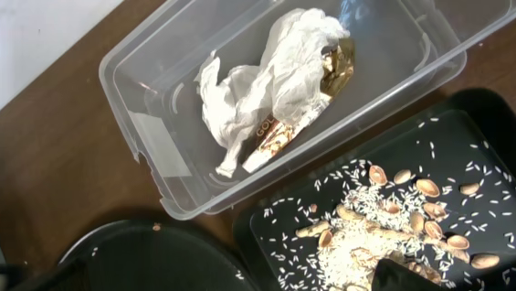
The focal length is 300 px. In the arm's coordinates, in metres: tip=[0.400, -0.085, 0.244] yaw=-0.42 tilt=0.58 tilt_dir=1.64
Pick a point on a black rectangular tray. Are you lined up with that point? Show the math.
Black rectangular tray: pixel (475, 120)
Where the gripper would land: (297, 212)
Gap right in the picture ≈ 0.169 m
Gap up in the picture ≈ 0.093 m
Picture right, in the arm's axes = (cos(yaw), sin(yaw)) = (cos(-0.42), sin(-0.42)) = (0.913, -0.408)
Picture up, in the arm's axes = (-sin(yaw), cos(yaw)) = (0.408, 0.913)
Move = gap right · picture right + gap up · picture up = 0.169 · (0.913, -0.408) + 0.093 · (0.408, 0.913) = (0.192, 0.016) m
Goal = tip + move = (0.400, -0.085) + (0.192, 0.016) = (0.592, -0.069) m
Distance to move = √(0.192² + 0.016²) = 0.193 m
Lined up (within 0.02 m)? 0.193 ≥ 0.02, so no
